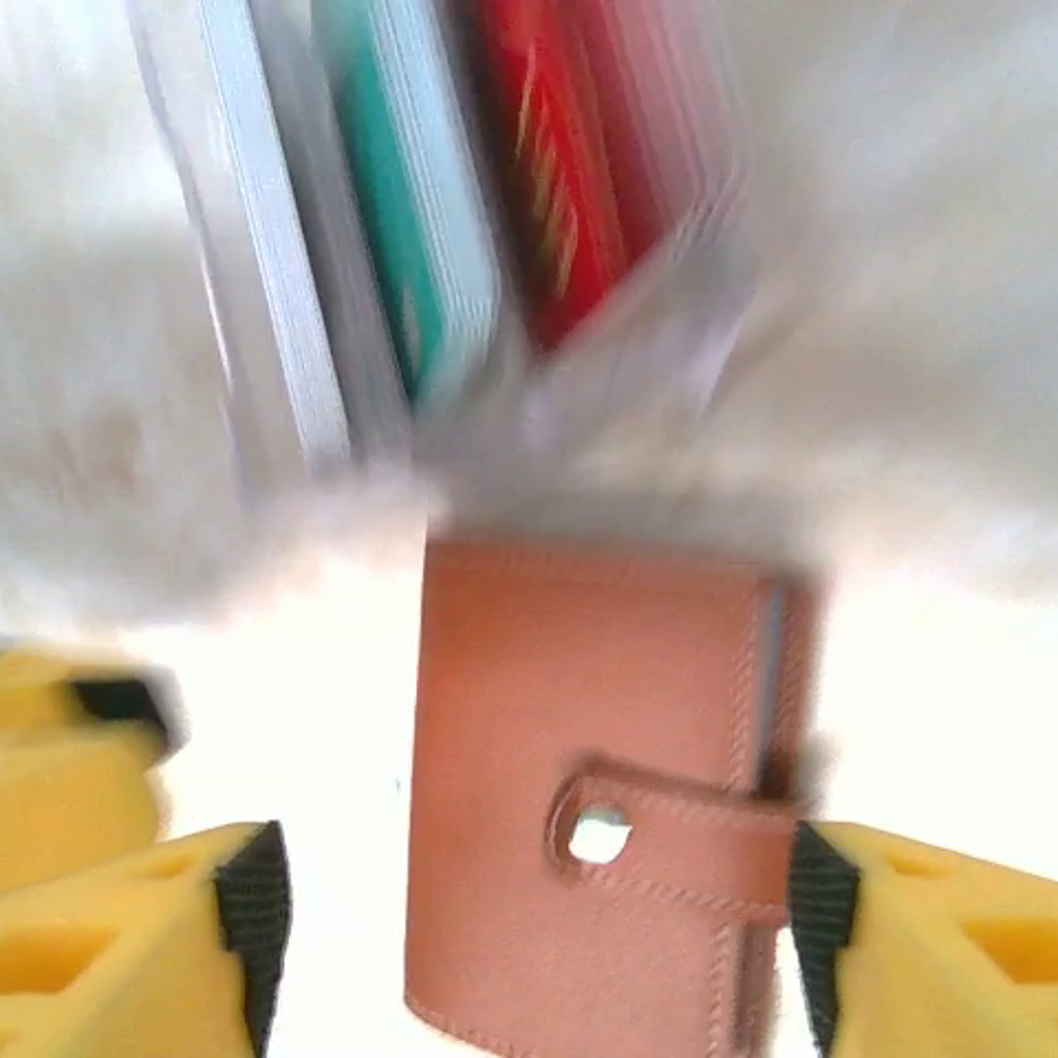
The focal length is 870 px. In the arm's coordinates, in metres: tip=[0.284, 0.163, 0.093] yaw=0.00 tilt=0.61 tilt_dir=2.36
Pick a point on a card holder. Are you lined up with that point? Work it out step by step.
Card holder: pixel (611, 732)
Spot straight below the gripper: (709, 722)
Error right in the image: about -0.018 m
Error up in the image: about -0.004 m
Image right, in the arm's axes = (cos(yaw), sin(yaw)) = (cos(0.00), sin(0.00)) = (1.000, 0.000)
Image up, in the arm's axes = (-sin(yaw), cos(yaw)) = (0.000, 1.000)
Move = error right * image right + error up * image up = -0.018 * (1.000, 0.000) + (-0.004) * (0.000, 1.000) = (-0.018, -0.004) m
Goal = tip + move = (0.284, 0.163) + (-0.018, -0.004) = (0.266, 0.159) m
Distance to move = sqrt((-0.018)^2 + (-0.004)^2) = 0.018 m
Lined up (within 0.02 m)? 0.018 < 0.02, so yes
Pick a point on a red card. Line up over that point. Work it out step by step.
Red card: pixel (543, 109)
Spot straight below the gripper: (709, 722)
Error right in the image: about -0.011 m
Error up in the image: about 0.093 m
Image right, in the arm's axes = (cos(yaw), sin(yaw)) = (cos(0.00), sin(0.00)) = (1.000, 0.000)
Image up, in the arm's axes = (-sin(yaw), cos(yaw)) = (0.000, 1.000)
Move = error right * image right + error up * image up = -0.011 * (1.000, 0.000) + 0.093 * (0.000, 1.000) = (-0.011, 0.093) m
Goal = tip + move = (0.284, 0.163) + (-0.011, 0.093) = (0.273, 0.256) m
Distance to move = sqrt((-0.011)^2 + 0.093^2) = 0.094 m
Lined up before moving (within 0.02 m)? 0.094 >= 0.02, so no
